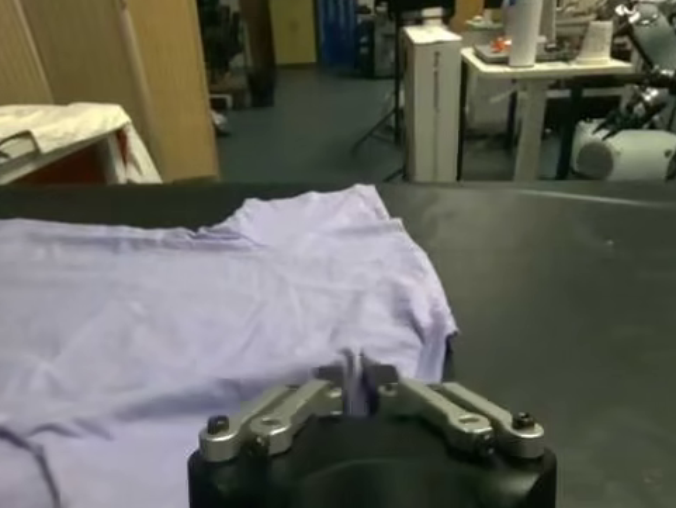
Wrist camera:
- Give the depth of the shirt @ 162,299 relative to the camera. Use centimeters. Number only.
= 37.3
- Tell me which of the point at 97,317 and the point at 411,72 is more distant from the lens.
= point at 411,72
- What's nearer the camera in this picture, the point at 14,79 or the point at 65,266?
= point at 65,266
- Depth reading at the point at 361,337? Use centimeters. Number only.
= 30.9
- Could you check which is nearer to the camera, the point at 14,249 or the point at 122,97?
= point at 14,249
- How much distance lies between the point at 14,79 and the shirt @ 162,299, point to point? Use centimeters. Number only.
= 231.2
